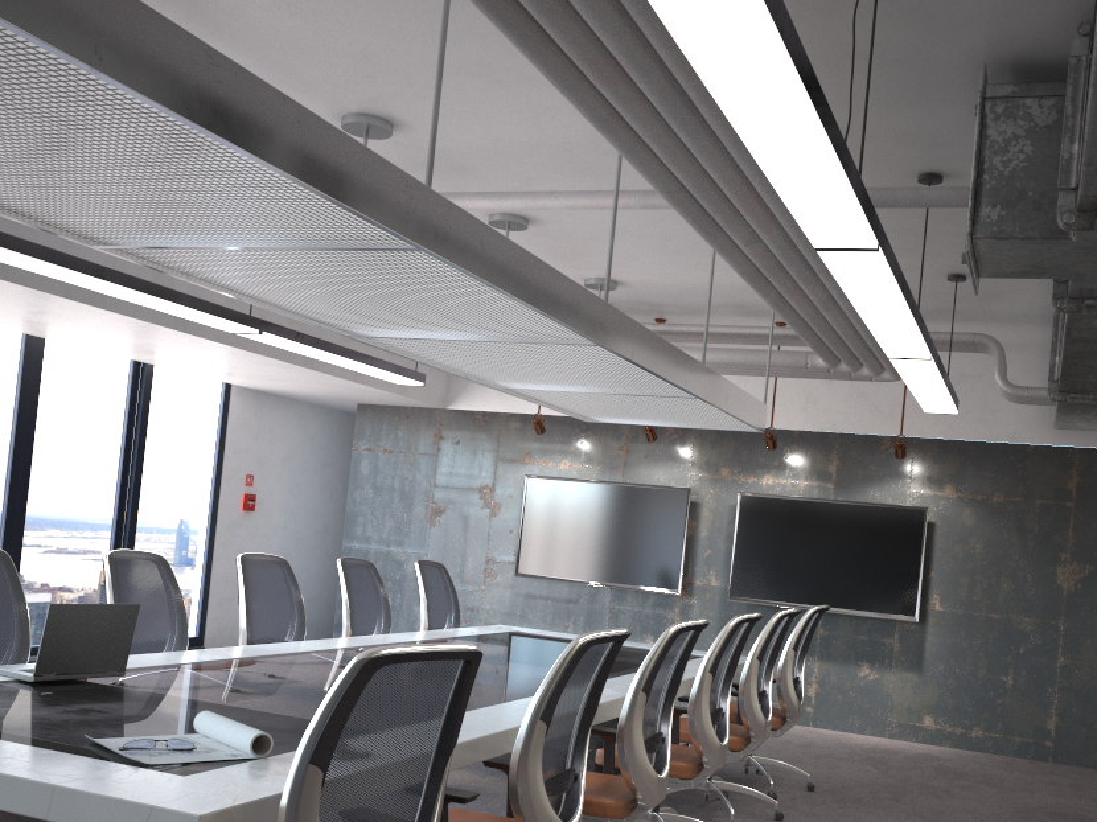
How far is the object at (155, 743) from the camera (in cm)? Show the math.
Edges: (119, 747), (196, 746)
Actual span ≈ 20.6 cm
Span in the image = √((196 - 119)² + (747 - 746)²) = 77 px
Focal length ≈ 1170 px
Distance from the camera = focal length · actual span / span in the image = 1170 · 20.6 / 77 = 313.0 cm
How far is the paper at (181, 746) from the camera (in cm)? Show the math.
Edges: (97, 744), (266, 732)
Actual span ≈ 46.6 cm
Span in the image = √((266 - 97)² + (744 - 732)²) = 169 px
Distance from the camera = focal length · actual span / span in the image = 1170 · 46.6 / 169 = 322.6 cm
